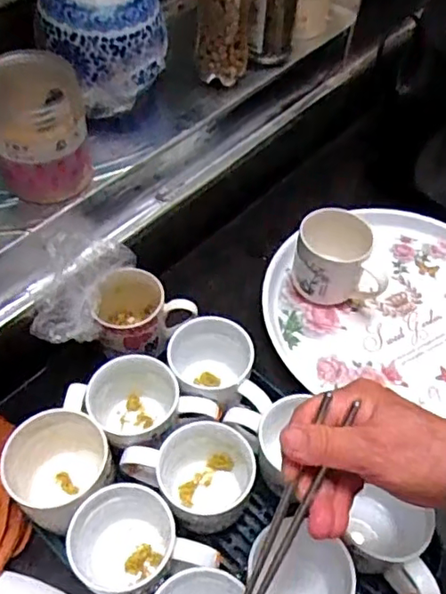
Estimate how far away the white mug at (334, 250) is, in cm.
66.9
